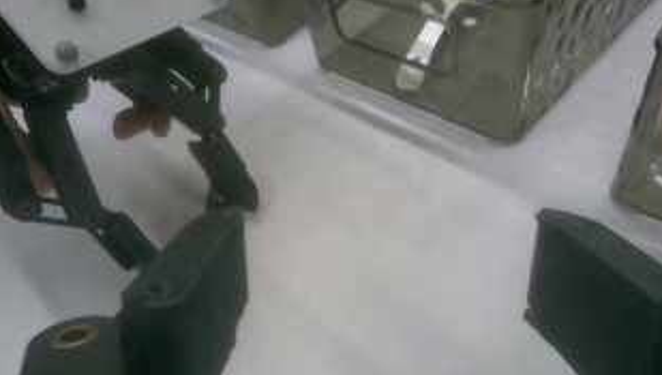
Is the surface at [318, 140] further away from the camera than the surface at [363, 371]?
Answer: Yes
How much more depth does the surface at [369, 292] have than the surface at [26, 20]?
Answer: 2.8in
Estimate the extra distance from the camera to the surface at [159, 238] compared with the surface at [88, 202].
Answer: 2.3in
